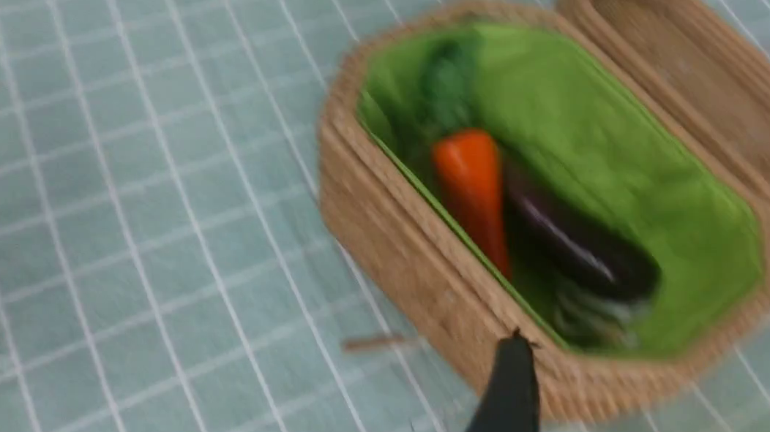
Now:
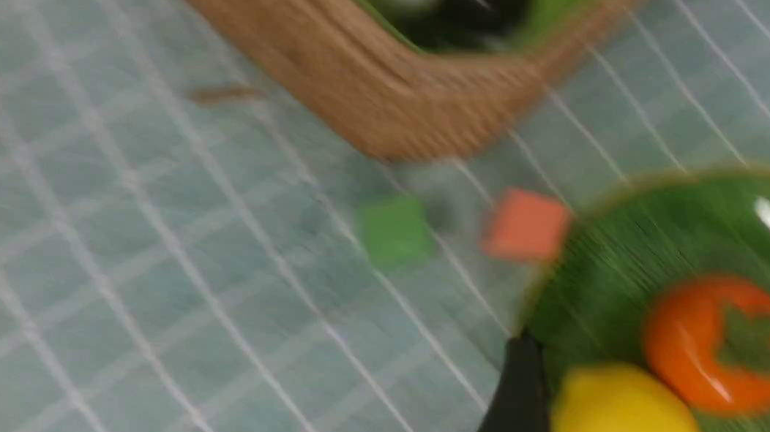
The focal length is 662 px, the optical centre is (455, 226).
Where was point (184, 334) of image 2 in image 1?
out of view
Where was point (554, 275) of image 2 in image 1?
out of view
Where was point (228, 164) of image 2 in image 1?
[366, 405]
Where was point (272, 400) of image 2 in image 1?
out of view
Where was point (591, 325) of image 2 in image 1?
out of view
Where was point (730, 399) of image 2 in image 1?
out of view
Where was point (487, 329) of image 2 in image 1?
out of view
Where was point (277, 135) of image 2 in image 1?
[413, 381]
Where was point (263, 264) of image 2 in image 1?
out of view
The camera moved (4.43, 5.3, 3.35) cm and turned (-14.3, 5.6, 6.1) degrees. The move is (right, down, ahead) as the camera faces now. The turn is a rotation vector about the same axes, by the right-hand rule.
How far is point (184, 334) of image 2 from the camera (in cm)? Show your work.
In image 1: out of view, so can't triangulate
Depth ≈ 37.2 cm
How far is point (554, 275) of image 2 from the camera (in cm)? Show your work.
In image 1: out of view, so can't triangulate
Depth ≈ 38.3 cm
